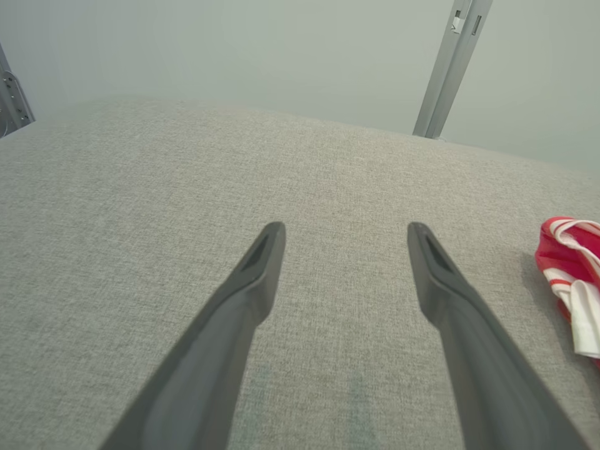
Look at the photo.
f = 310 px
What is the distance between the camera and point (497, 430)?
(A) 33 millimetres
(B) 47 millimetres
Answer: B
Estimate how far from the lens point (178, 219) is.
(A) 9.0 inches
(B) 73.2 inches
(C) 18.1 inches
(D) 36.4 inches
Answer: A
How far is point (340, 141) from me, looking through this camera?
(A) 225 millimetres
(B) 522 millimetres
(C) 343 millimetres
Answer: C
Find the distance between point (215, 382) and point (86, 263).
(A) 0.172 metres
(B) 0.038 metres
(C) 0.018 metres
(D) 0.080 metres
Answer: A
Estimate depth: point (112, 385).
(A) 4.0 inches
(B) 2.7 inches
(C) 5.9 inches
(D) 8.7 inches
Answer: C
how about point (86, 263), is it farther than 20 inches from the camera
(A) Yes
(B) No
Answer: B
